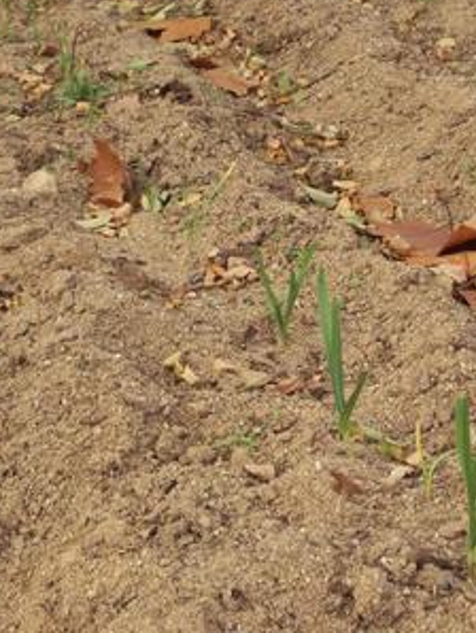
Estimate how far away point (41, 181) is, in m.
2.79
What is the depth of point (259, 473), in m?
1.98
